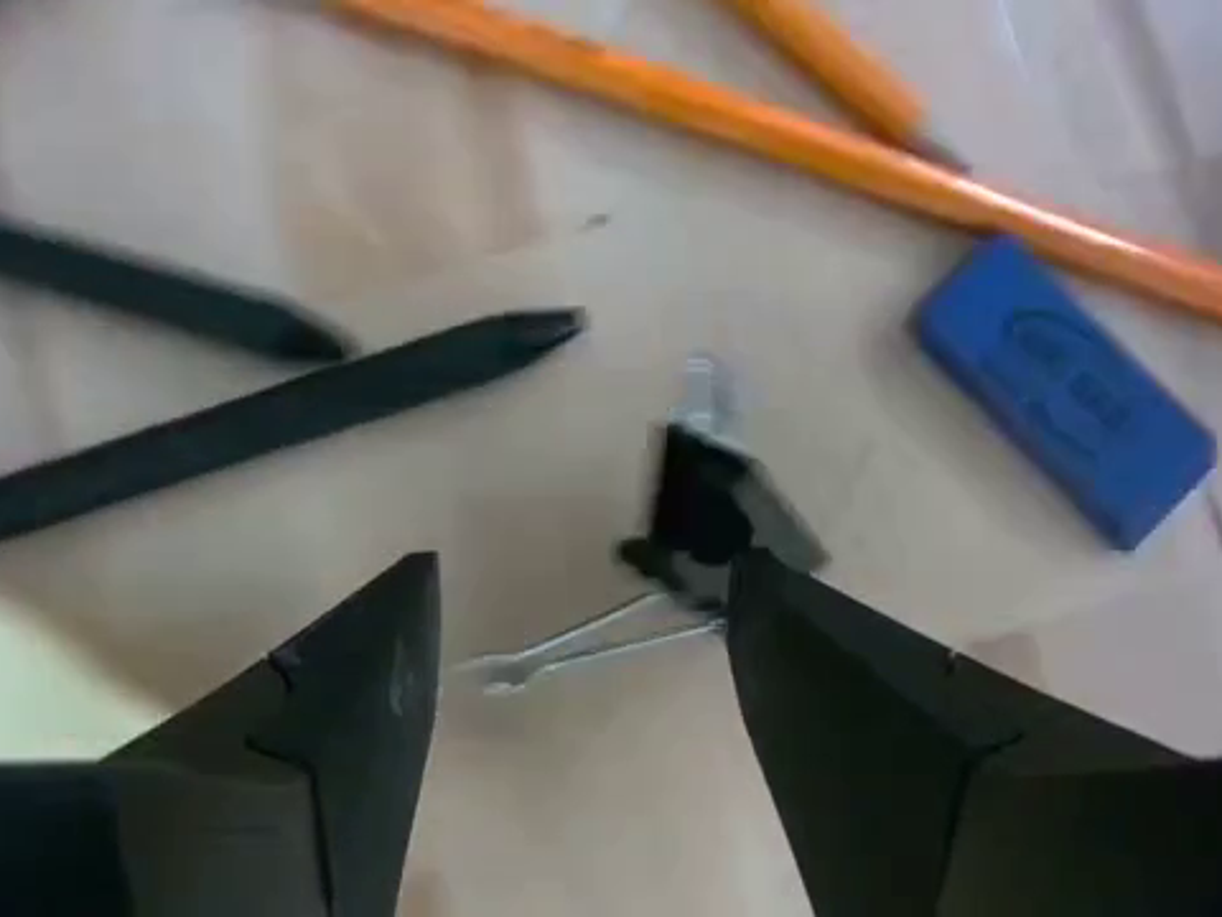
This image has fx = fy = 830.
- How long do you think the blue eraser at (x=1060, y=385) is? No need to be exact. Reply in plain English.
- The physical length of the blue eraser at (x=1060, y=385) comes to roughly 0.05 m.
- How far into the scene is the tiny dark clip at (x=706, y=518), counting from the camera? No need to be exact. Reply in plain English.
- The range from the camera to the tiny dark clip at (x=706, y=518) is 0.13 m.
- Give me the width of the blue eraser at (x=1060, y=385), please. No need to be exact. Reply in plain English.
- In reality, the blue eraser at (x=1060, y=385) is 0.02 m wide.
